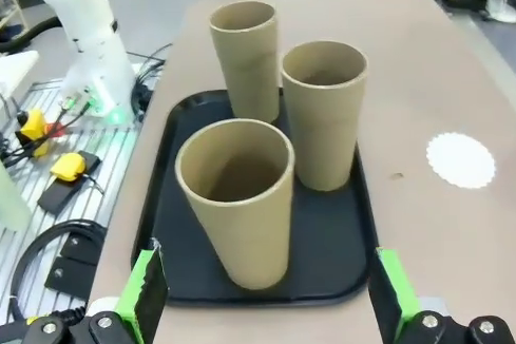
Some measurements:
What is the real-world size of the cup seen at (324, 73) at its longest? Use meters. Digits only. 0.17
